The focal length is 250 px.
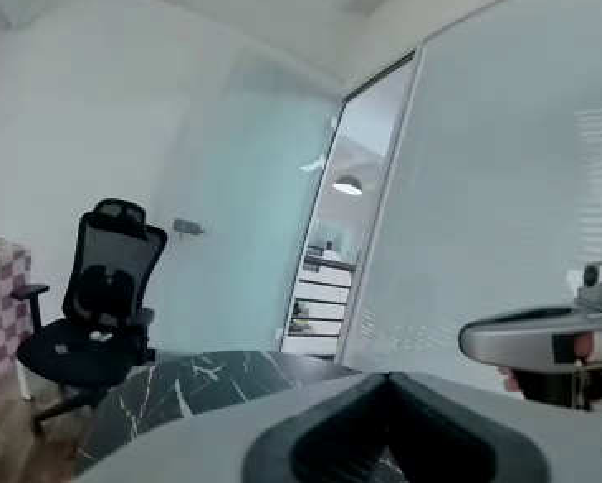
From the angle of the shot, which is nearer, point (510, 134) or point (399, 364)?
point (510, 134)

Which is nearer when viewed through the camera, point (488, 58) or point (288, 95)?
point (488, 58)

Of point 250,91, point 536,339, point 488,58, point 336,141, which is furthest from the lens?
point 336,141

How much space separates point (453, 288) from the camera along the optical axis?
2.149 feet

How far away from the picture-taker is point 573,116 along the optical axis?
1.220 ft

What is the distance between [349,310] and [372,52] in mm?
2033

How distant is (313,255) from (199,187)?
3.847 feet

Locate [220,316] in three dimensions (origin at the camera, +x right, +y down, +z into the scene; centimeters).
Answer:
(-60.5, 54.2, 186.3)

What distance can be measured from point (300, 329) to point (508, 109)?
2340mm

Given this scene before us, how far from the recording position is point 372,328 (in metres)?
0.975

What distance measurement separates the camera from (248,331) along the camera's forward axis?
1.938 metres

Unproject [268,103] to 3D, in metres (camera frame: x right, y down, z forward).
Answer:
(-0.291, -1.054, 1.867)

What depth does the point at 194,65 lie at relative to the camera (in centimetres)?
167.0

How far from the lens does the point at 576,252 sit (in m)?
0.339

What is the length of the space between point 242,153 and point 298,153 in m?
0.432

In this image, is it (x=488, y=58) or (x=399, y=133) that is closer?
(x=488, y=58)

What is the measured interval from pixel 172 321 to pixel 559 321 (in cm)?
203.4

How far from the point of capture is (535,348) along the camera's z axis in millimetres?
97

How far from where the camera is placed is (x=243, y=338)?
6.327 feet

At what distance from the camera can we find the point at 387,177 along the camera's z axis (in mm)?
1127

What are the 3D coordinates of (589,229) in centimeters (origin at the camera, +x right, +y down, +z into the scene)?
(63.1, -3.7, 31.6)

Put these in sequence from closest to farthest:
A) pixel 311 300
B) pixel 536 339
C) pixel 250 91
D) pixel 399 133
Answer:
pixel 536 339, pixel 399 133, pixel 250 91, pixel 311 300

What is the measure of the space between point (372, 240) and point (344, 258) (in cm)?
158.8
